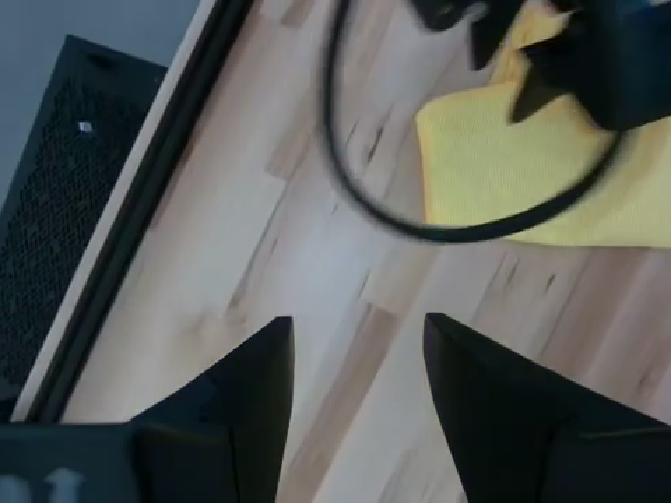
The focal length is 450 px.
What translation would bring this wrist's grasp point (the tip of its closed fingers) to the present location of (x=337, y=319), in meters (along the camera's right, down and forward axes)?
(-0.004, 0.033, 0.246)

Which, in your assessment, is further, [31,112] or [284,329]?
[31,112]

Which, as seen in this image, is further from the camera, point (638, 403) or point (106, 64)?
point (106, 64)

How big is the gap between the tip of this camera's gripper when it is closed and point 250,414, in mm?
49

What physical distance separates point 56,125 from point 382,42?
0.577m

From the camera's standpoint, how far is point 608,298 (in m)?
0.329

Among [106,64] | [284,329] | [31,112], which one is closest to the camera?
[284,329]

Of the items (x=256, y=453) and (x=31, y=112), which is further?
(x=31, y=112)

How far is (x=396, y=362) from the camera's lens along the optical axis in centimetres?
34.8

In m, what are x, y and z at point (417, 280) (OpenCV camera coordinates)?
(0.062, 0.022, 0.349)

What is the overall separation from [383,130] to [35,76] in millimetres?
1435

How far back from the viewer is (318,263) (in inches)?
14.17

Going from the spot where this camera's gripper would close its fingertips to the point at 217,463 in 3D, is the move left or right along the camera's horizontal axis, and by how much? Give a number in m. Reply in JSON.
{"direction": "left", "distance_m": 0.018}

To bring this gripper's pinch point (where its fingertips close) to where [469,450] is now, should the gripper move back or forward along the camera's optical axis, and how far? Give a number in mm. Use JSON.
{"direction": "back", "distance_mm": 28}

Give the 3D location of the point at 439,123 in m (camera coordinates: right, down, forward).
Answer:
(0.079, -0.098, 0.352)

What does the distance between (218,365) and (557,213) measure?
1.015 ft

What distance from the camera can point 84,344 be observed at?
0.377 m

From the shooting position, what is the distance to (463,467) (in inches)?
3.35

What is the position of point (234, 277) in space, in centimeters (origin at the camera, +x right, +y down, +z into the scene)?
(-8.4, 2.1, 36.9)

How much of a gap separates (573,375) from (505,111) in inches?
7.86

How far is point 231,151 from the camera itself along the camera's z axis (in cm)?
37.4

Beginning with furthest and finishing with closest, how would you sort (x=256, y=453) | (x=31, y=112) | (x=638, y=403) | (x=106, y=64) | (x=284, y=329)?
(x=31, y=112)
(x=106, y=64)
(x=638, y=403)
(x=284, y=329)
(x=256, y=453)

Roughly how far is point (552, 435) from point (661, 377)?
1.104 ft

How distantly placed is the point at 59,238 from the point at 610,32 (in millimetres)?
746

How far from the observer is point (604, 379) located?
32.7cm

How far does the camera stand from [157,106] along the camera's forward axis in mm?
376

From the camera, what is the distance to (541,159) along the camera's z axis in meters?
0.341
